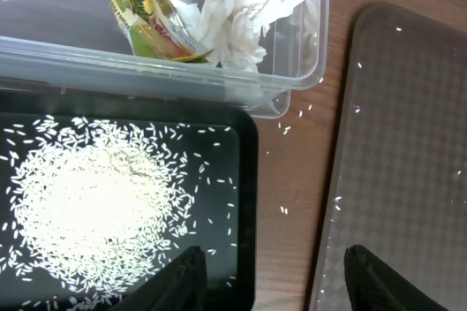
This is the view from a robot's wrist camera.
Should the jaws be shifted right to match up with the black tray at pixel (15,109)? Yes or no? No.
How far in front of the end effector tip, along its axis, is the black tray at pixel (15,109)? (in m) Roughly 0.157 m.
